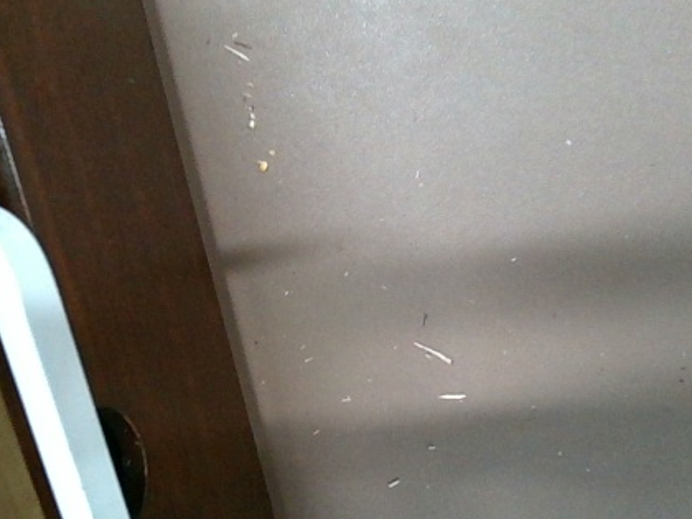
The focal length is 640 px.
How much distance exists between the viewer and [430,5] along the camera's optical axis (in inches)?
9.49

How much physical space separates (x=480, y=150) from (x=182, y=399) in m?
0.144

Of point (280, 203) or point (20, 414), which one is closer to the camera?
point (20, 414)

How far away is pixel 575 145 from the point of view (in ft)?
0.790

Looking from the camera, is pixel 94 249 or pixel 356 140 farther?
pixel 356 140

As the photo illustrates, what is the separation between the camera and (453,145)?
0.817 feet

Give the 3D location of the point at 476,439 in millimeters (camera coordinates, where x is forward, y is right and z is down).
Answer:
(270, 55, 76)

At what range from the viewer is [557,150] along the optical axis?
24.2 centimetres

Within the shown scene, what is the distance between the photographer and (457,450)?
0.273 m

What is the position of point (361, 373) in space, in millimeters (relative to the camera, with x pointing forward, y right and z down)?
(274, 7, 49)

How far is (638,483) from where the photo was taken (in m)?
0.260

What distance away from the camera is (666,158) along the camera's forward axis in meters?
0.236

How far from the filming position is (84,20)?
0.211m

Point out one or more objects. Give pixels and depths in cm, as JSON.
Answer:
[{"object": "bench", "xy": [508, 165], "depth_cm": 24.6}, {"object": "white handle", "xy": [48, 396], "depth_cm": 12.2}, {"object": "drawer", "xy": [98, 331], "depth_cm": 18.4}]

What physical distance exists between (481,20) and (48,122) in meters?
0.152

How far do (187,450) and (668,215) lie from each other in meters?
0.192

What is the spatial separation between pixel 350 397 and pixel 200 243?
9.3 centimetres

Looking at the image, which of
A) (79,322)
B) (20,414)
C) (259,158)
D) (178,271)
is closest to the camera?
(20,414)
